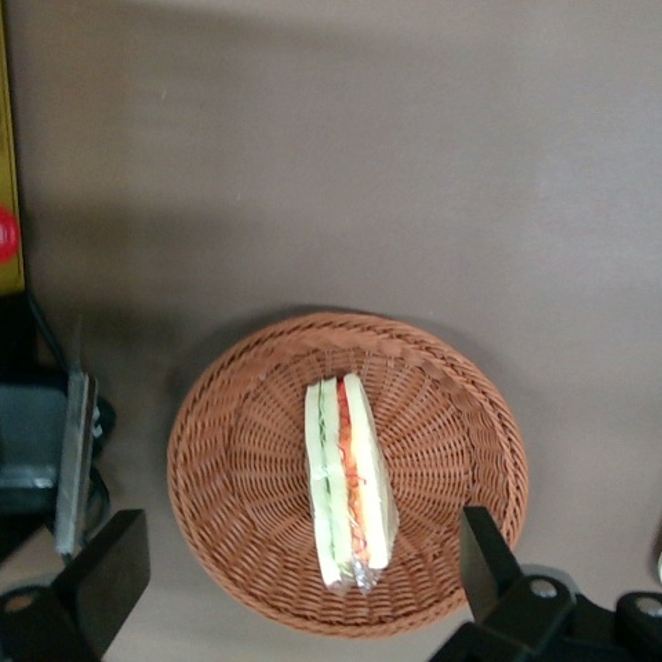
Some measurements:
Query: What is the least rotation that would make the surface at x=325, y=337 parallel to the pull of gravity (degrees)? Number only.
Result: 32
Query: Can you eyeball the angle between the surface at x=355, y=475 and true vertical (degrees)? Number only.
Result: 47
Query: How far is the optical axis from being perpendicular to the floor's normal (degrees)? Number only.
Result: 74
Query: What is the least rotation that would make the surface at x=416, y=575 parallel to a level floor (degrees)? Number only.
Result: 49
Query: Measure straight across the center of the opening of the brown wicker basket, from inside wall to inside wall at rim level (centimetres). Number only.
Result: 27
